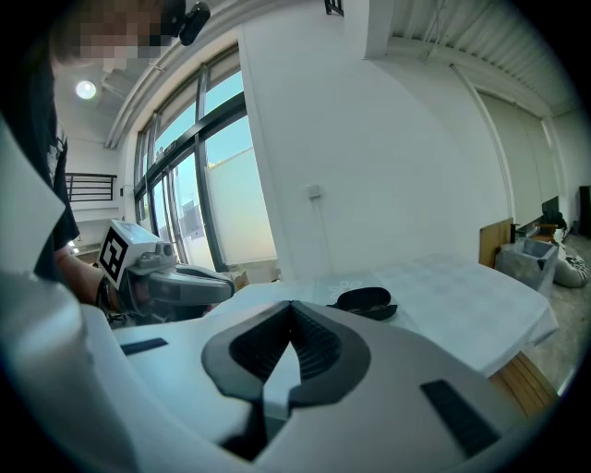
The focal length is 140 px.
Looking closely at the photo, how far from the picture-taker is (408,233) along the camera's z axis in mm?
792

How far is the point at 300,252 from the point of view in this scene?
39.57 inches

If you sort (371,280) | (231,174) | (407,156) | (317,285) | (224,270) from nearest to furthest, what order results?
(371,280) → (317,285) → (407,156) → (231,174) → (224,270)

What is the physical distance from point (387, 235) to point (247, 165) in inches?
57.99

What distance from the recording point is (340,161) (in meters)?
0.859

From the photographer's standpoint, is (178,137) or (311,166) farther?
(178,137)

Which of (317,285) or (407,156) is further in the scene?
(407,156)

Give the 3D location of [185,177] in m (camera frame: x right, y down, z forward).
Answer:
(-1.607, -0.815, 1.661)

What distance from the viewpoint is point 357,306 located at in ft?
1.271

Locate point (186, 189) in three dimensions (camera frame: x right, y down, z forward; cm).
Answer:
(-156.6, -62.7, 166.8)

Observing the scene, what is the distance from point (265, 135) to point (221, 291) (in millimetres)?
1187

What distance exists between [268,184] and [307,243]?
52.1 centimetres

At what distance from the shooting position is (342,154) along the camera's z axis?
85.0 centimetres

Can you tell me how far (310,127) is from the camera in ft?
2.872

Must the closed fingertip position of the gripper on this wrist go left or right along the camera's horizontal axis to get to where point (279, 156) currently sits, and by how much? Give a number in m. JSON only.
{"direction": "left", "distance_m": 0.107}

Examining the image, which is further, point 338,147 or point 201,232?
point 201,232

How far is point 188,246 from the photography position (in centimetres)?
175.5

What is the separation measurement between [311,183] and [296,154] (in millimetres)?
243

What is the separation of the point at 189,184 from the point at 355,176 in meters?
2.071

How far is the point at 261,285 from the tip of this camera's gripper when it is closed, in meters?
0.727

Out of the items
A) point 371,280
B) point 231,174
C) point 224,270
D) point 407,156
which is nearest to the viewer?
point 371,280

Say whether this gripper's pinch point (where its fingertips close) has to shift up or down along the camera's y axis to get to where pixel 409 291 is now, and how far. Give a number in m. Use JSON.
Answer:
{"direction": "down", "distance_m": 0.144}

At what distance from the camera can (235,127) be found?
1405 mm

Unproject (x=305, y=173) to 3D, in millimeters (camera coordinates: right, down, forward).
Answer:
(74, -421, 930)

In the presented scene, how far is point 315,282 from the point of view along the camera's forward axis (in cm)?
67.0

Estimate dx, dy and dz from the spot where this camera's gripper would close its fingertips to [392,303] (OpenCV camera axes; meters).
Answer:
(0.313, 0.166, 0.248)

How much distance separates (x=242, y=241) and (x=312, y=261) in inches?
35.48
